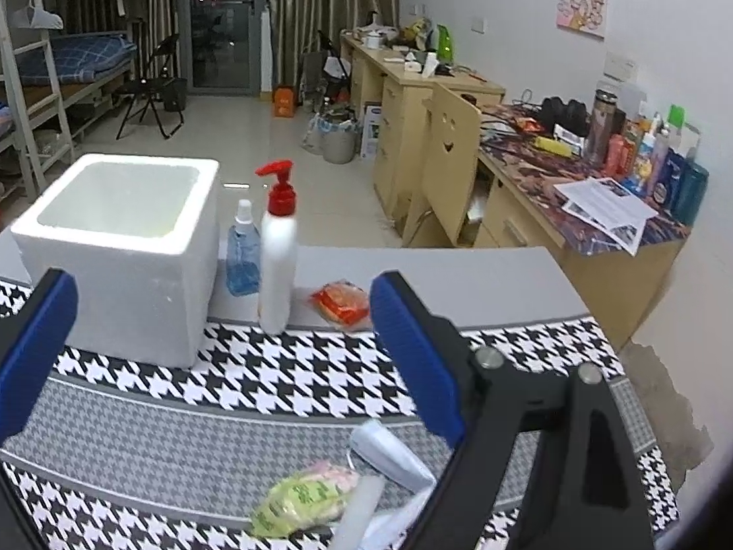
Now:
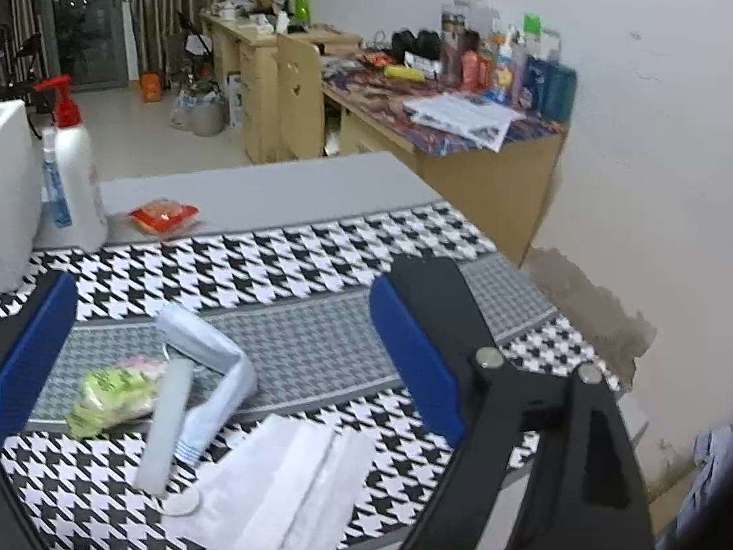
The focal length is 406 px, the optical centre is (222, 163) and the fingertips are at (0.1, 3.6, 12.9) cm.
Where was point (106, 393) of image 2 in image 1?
[304, 505]
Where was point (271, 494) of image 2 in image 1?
out of view
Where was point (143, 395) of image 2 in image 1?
[331, 504]
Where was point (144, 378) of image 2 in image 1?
[338, 490]
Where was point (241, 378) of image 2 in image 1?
[429, 500]
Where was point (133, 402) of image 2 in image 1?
[323, 511]
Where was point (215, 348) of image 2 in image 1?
[409, 470]
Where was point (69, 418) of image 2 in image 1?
[254, 519]
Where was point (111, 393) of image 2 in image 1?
[308, 506]
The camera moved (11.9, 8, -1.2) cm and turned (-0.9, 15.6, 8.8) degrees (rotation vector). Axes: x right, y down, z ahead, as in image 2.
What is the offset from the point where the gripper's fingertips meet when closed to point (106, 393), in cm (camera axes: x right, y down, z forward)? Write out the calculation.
Same point in image 1: (304, 505)
Lens distortion: too large to triangulate
Depth: about 24.2 cm
Right of the camera: about -8.1 cm
Down from the camera: about 16.0 cm
Offset = (right, down, depth) - fingertips = (-8.1, 16.0, 24.2) - (0.1, 3.6, 12.9) = (-8.2, 12.4, 11.3) cm
Would closing now pinch that exact spot? no
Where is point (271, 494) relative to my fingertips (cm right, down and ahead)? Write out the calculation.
Same point in image 1: out of view, so can't triangulate
Depth: about 19.3 cm
Right of the camera: about 3.1 cm
Down from the camera: about 21.1 cm
Offset = (right, down, depth) - fingertips = (3.1, 21.1, 19.3) - (0.1, 3.6, 12.9) = (3.0, 17.5, 6.4) cm
Would closing now pinch that exact spot? no
